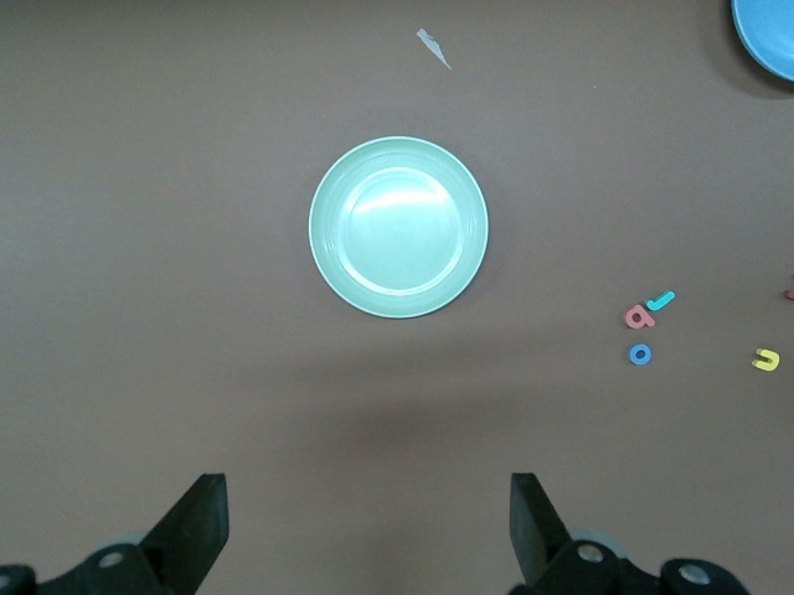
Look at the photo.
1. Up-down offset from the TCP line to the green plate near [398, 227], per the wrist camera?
Up by 114 millimeters.
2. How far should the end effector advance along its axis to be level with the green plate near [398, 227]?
394 millimeters.
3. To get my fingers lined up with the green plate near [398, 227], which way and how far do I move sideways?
Right by 7 millimeters.
